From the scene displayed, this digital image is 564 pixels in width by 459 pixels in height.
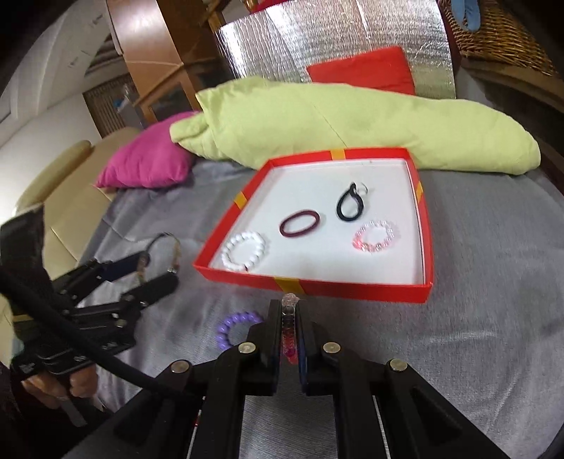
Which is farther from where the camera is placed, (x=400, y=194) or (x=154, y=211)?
(x=154, y=211)

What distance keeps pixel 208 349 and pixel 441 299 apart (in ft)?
0.767

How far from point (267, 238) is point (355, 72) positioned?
781 mm

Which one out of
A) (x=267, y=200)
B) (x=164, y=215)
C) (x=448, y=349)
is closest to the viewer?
(x=448, y=349)

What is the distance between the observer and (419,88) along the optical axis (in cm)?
54.7

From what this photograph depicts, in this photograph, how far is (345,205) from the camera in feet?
0.910

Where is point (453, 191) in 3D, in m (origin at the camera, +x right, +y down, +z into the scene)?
(0.248, -0.084, 0.241)

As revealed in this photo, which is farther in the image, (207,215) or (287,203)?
(207,215)

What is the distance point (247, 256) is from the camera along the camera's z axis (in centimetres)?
27.5

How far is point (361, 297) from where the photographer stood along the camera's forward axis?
0.184 metres

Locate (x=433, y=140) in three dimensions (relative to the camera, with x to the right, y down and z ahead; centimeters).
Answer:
(24.0, -17.6, 25.9)

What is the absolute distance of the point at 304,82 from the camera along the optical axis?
2.452 ft

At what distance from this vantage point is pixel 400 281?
7.15 inches

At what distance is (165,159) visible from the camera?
1.675 feet

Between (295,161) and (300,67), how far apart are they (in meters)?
0.691

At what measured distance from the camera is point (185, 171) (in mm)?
527

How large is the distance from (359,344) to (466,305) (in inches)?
4.31

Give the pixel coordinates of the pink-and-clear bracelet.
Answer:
[290,328]
